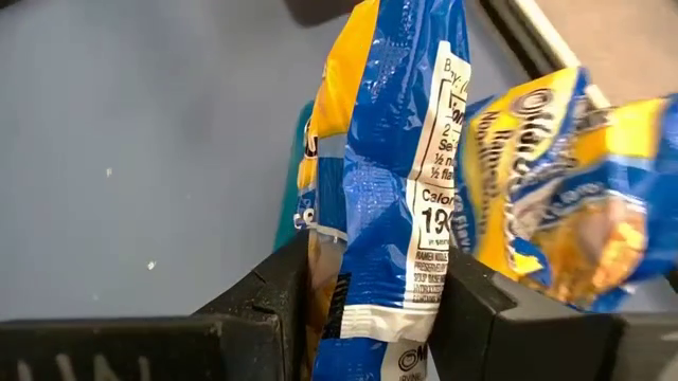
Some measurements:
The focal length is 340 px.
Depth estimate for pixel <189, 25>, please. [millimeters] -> 350
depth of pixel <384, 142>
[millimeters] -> 71
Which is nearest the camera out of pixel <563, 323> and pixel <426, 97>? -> pixel <563, 323>
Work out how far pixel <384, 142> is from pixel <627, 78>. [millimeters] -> 307
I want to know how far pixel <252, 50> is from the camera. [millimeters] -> 331
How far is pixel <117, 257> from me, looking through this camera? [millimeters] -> 299
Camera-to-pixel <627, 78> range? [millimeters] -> 271
